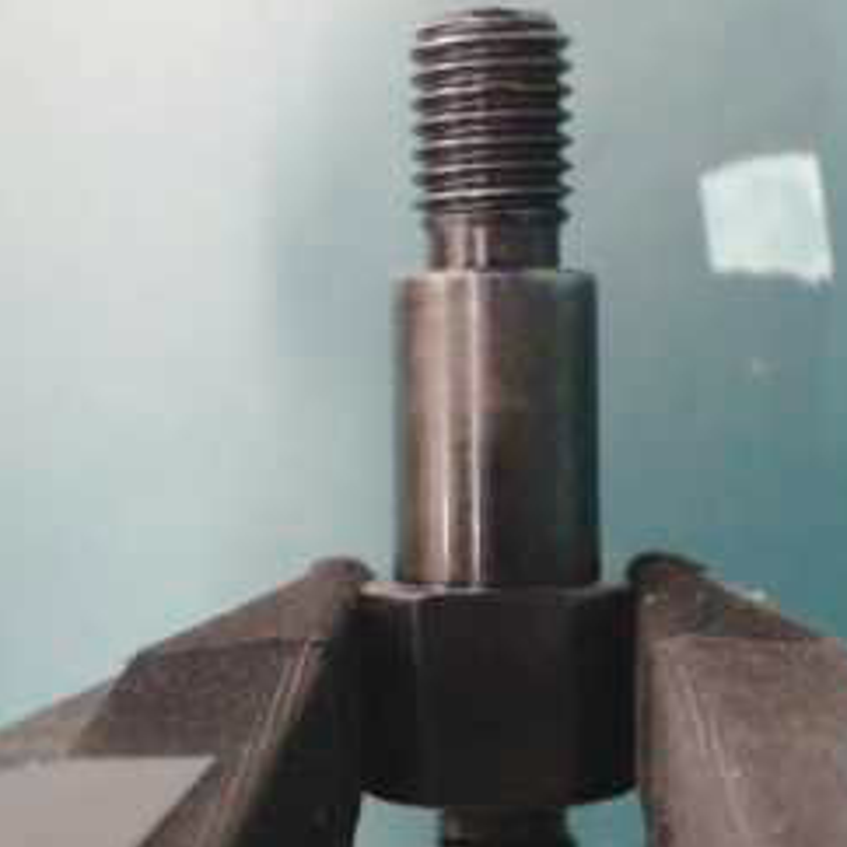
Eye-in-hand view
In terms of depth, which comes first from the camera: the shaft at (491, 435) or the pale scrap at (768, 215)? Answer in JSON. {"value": "shaft"}
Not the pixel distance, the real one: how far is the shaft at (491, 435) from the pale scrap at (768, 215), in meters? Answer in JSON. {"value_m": 0.060}
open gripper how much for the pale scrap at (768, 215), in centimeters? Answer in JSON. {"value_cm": 1.1}
